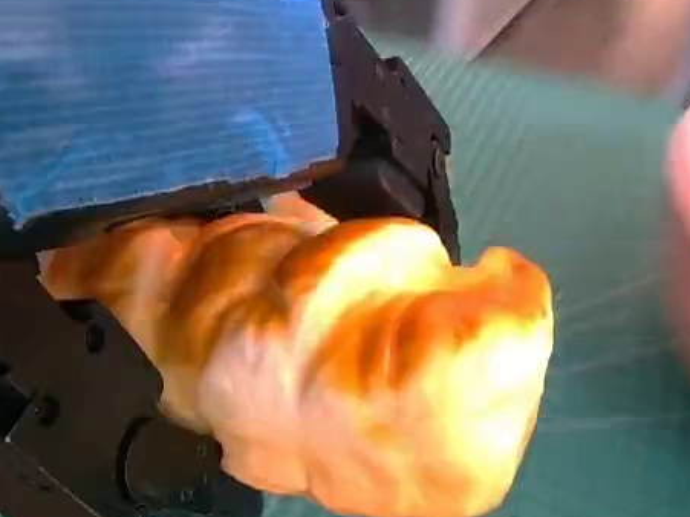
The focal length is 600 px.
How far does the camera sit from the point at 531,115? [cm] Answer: It's 38.9 centimetres away.
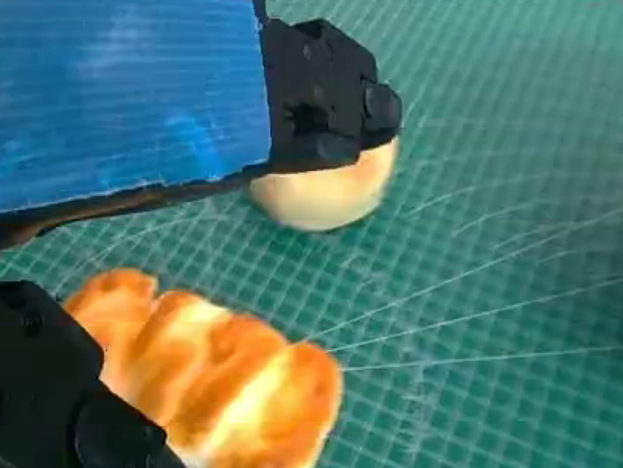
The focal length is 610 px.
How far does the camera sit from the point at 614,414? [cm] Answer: It's 24.1 centimetres away.
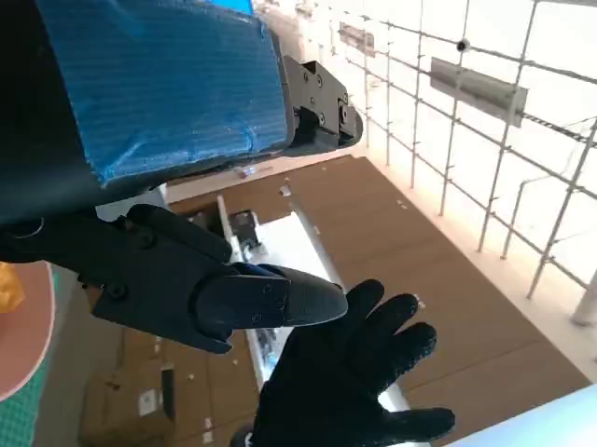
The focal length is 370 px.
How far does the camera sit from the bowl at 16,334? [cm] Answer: It's 31.2 centimetres away.
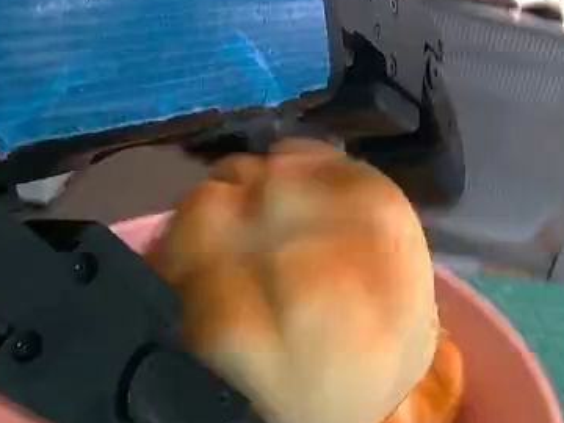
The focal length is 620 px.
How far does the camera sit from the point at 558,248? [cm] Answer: It's 102.1 centimetres away.
